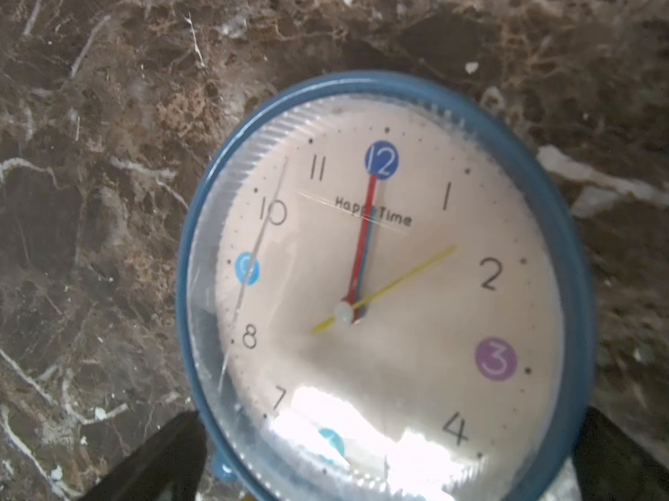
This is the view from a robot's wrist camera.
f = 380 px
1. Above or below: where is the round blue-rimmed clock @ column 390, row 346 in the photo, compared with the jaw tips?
above
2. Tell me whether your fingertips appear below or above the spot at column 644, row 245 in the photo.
below
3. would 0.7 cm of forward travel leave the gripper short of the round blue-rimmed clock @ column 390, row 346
yes
